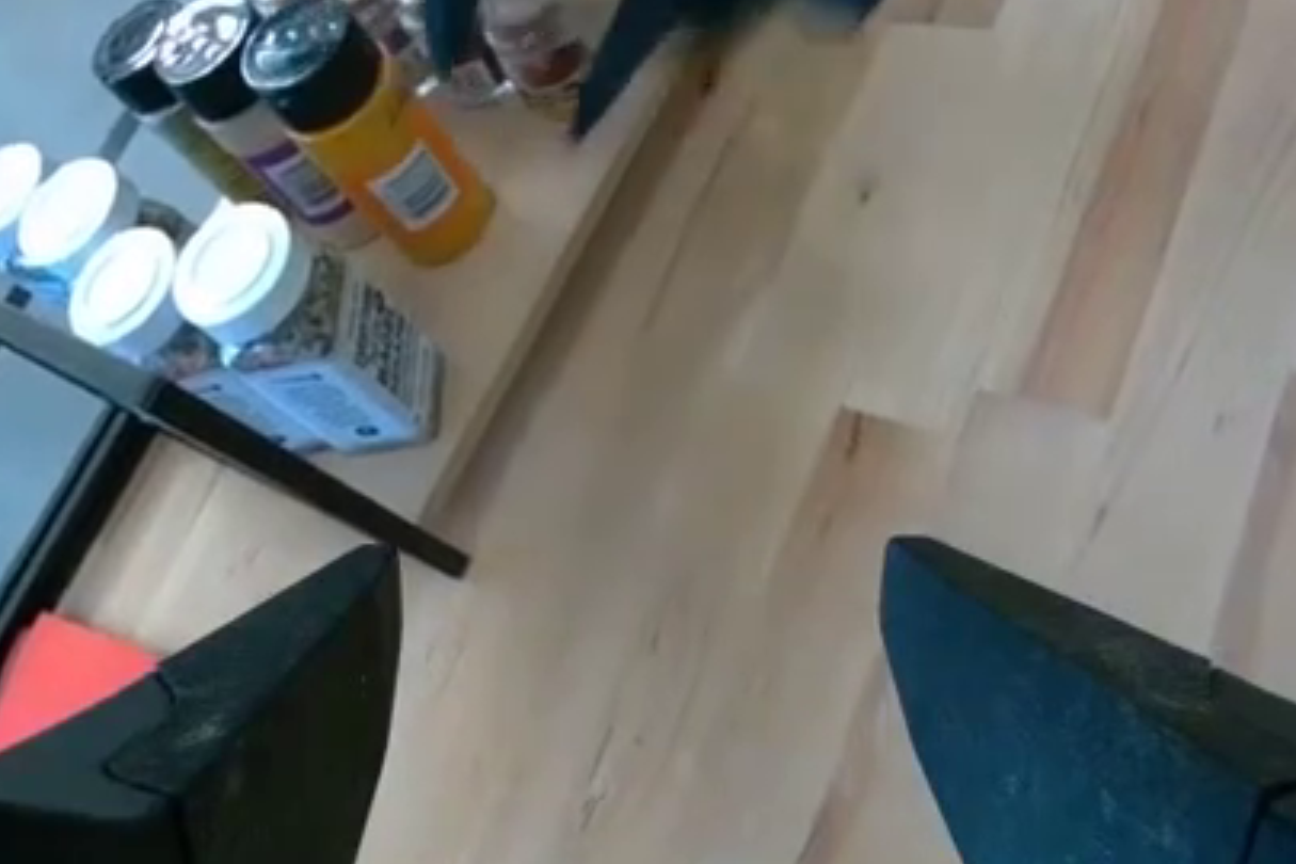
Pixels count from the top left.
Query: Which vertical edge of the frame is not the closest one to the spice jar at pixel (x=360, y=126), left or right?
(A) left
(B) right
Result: B
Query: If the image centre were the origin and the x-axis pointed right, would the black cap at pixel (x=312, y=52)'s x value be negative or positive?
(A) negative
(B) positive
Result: A
